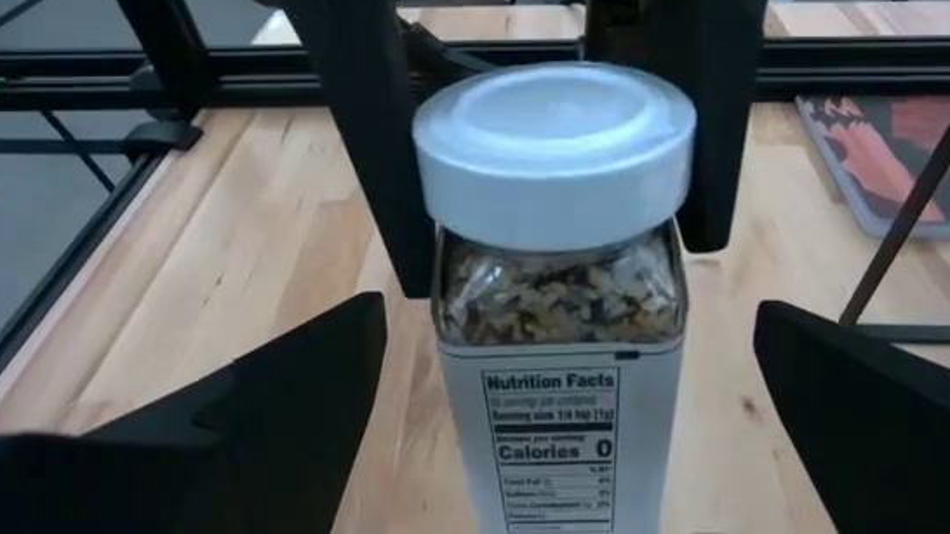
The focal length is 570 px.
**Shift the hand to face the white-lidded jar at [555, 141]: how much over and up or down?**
Left by 6 millimeters, up by 39 millimeters

